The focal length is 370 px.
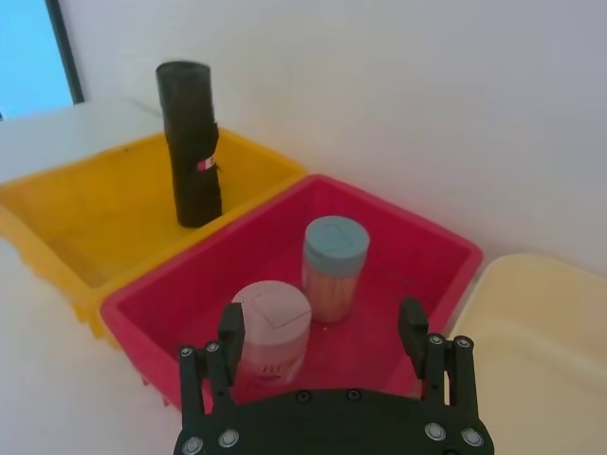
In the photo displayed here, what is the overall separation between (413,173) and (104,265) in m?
0.324

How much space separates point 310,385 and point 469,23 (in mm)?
313

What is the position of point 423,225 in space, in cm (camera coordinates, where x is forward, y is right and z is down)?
(34.2, 10.8, -0.2)

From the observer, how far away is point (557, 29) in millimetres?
267

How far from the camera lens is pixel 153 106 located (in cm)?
61.9

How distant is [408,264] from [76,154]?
49.3 centimetres

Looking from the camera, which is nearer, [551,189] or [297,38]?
[551,189]

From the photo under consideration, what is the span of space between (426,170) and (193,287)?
249 mm

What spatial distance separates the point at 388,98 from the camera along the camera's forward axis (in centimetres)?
36.4

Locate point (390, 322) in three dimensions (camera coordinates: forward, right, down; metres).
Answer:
(0.331, 0.075, 0.085)

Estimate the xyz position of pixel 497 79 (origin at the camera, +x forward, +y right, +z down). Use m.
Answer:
(0.303, 0.158, -0.122)

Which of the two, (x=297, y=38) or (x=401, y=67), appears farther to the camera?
(x=297, y=38)

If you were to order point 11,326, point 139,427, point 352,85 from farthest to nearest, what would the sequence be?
point 352,85 → point 11,326 → point 139,427

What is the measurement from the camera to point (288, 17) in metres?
0.388

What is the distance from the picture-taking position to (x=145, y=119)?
0.626 metres

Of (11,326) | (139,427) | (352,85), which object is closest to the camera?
(139,427)

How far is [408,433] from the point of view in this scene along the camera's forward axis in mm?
99

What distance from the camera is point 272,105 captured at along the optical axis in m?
0.455

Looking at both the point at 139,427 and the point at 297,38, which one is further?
the point at 297,38

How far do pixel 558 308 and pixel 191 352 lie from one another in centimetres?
29.6

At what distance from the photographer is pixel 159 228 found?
40.8 centimetres

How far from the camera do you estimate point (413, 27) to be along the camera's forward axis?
323 millimetres

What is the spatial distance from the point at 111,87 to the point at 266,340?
0.637m
